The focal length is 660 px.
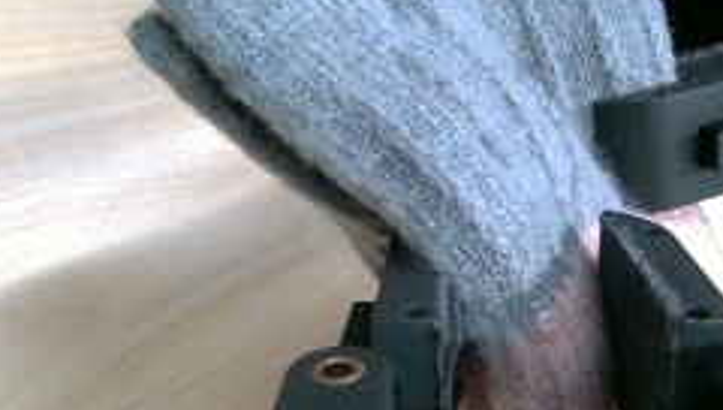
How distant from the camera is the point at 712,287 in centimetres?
7.4

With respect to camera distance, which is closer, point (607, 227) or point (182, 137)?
point (607, 227)

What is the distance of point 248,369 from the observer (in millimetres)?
205

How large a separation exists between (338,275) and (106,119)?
0.291ft

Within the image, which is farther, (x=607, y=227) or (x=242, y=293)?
(x=242, y=293)

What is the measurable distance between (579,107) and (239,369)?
13.7 cm

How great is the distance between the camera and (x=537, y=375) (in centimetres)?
8.8

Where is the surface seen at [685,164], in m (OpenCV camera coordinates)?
(0.063, -0.008, 0.120)

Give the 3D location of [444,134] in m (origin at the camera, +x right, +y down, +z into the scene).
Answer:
(0.012, -0.010, 0.092)

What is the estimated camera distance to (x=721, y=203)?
414 mm

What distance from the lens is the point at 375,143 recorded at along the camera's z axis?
9.1cm

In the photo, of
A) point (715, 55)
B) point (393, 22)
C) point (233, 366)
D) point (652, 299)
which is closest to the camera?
point (652, 299)

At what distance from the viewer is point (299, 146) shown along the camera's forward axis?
9.2cm

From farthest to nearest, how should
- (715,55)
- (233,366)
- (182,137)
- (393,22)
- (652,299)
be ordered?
(182,137) → (233,366) → (715,55) → (393,22) → (652,299)

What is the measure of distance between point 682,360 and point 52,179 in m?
0.183

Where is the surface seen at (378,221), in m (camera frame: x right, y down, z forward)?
(0.003, 0.003, 0.100)

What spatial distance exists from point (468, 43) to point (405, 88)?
14mm

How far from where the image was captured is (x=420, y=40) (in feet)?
0.314

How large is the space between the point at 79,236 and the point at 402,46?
13.7cm

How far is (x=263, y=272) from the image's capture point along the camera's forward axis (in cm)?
22.1

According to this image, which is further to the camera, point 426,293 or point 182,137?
point 182,137

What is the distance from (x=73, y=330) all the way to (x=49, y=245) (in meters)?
0.025

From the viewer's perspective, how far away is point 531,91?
10.1 centimetres
